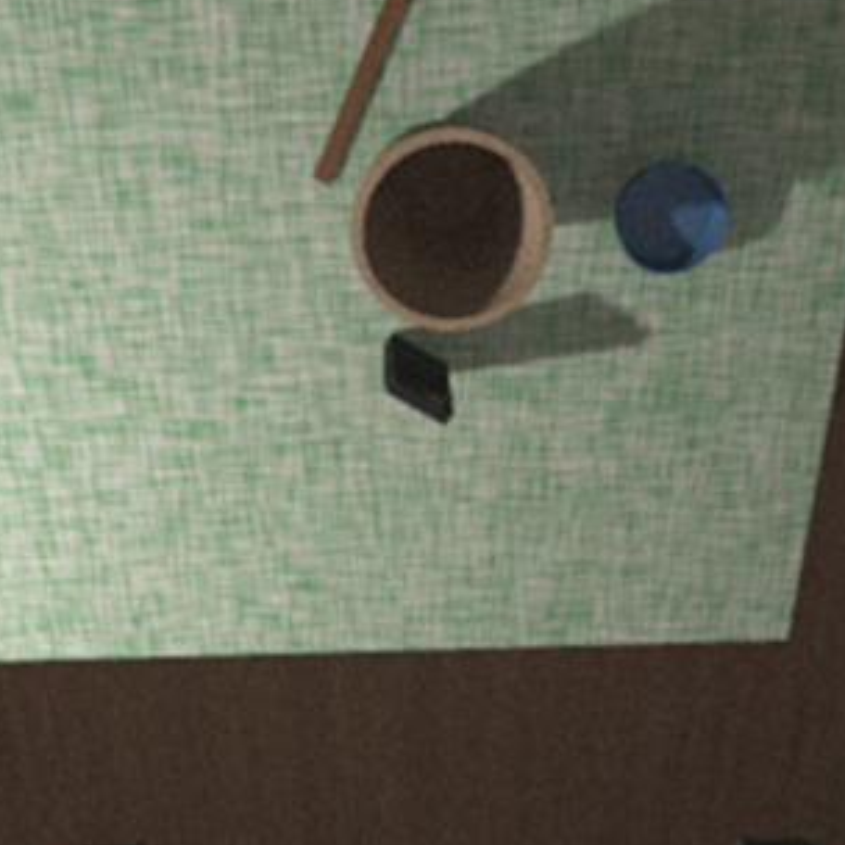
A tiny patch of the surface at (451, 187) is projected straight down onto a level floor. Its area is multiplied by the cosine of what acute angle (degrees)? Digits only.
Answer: 0
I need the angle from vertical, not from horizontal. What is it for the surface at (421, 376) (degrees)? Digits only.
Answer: 1
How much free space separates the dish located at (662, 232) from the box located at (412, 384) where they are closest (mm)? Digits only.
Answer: 103
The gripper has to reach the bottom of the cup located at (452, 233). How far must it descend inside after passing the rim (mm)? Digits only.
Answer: 87
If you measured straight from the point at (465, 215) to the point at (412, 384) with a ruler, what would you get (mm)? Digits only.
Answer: 88
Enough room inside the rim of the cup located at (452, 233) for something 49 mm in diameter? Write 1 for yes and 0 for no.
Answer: 1
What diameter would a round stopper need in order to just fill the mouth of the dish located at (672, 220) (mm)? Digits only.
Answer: 50
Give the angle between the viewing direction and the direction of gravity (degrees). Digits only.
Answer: 25
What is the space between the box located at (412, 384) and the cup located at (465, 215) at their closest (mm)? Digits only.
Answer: 38
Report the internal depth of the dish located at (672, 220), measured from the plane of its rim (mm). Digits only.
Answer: 16
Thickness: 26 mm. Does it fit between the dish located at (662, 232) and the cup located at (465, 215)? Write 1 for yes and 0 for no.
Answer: 1
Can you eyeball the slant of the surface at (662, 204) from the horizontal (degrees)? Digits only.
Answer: 0
